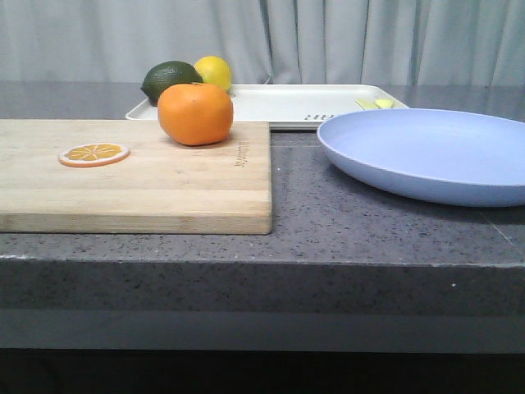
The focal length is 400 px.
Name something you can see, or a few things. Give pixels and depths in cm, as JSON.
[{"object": "orange mandarin fruit", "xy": [188, 113], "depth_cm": 36.7}, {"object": "green lime", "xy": [163, 75], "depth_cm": 58.8}, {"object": "yellow lemon", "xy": [212, 70], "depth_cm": 64.4}, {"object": "grey curtain", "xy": [260, 42], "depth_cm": 79.4}]
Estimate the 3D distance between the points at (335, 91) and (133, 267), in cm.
57.4
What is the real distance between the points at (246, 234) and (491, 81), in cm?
78.3
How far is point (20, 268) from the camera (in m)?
0.250
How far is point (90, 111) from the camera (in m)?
0.862
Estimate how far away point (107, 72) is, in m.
0.842
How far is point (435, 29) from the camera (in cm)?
78.3
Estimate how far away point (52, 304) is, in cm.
26.0
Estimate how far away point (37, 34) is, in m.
0.799
